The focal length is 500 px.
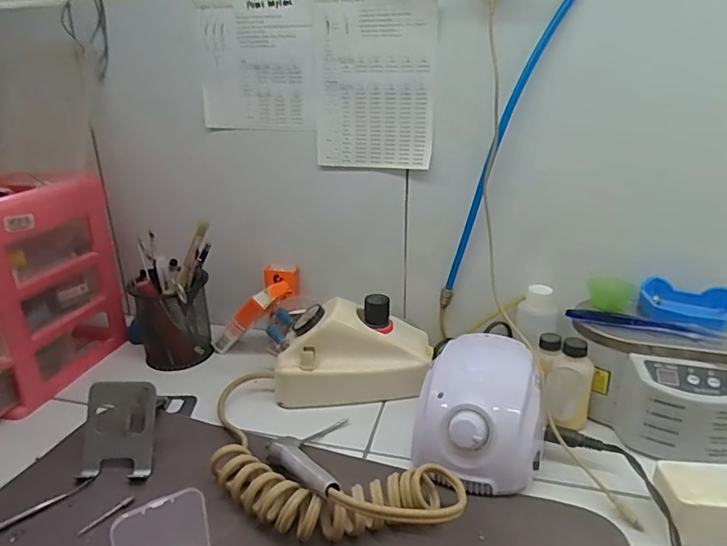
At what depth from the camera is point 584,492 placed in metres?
0.407

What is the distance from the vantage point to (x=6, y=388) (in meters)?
0.506

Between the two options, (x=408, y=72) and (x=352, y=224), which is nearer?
(x=408, y=72)

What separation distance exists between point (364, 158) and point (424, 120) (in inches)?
3.02

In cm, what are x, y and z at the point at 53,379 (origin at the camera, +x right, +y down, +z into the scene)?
(-33.5, 11.5, 54.3)

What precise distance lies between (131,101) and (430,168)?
0.365 m

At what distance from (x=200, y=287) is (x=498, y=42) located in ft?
1.355

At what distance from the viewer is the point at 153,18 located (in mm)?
549

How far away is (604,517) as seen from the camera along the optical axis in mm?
384

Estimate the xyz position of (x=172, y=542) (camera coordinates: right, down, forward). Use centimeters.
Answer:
(-12.0, 16.9, 31.5)

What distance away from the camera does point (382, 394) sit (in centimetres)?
52.8

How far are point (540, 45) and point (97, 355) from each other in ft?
1.946

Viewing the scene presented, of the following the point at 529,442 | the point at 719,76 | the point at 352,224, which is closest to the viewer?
the point at 529,442

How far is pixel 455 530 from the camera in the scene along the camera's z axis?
37.2 cm

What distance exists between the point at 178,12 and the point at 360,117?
22.6cm

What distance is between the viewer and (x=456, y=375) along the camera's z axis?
0.444 metres

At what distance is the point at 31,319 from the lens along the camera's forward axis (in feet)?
1.725

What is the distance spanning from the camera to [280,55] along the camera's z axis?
532 millimetres

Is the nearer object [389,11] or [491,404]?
[491,404]

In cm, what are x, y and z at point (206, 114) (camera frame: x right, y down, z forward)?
(-18.1, -18.3, 58.0)

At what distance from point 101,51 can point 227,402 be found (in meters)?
0.420

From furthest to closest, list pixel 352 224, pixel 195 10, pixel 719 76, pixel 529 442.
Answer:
pixel 352 224, pixel 195 10, pixel 719 76, pixel 529 442
